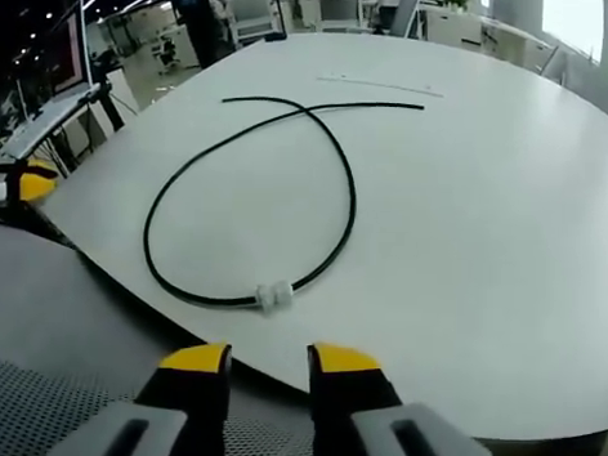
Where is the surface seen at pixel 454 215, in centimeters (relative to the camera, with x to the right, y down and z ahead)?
(17.1, -1.4, 27.6)

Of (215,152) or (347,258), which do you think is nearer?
(347,258)

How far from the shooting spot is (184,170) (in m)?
0.386

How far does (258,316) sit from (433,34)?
9.781 feet

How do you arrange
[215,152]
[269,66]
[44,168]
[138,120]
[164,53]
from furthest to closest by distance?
[164,53] → [269,66] → [138,120] → [215,152] → [44,168]

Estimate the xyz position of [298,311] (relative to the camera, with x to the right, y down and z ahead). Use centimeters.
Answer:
(-0.4, 7.2, 22.9)

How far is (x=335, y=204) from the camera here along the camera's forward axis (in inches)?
11.97

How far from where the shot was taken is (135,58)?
375.4 centimetres

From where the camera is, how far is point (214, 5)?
2398 millimetres

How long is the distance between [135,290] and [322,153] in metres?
0.296

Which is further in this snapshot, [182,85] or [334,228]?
[182,85]

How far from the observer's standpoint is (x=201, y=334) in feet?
0.720

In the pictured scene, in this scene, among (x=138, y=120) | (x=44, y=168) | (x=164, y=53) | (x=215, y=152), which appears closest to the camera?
(x=44, y=168)

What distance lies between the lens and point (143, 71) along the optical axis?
379.9 centimetres

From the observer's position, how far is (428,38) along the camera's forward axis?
2.016 meters

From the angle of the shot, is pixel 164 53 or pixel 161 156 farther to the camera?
pixel 164 53

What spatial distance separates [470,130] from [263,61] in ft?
2.108

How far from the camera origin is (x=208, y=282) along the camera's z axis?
0.837ft

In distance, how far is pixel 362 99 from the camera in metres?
0.472

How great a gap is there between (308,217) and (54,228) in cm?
49.2

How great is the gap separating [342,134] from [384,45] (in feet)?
2.145

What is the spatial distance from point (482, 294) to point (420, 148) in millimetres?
226

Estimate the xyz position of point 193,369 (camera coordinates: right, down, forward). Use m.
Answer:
(-0.039, 0.053, 0.085)
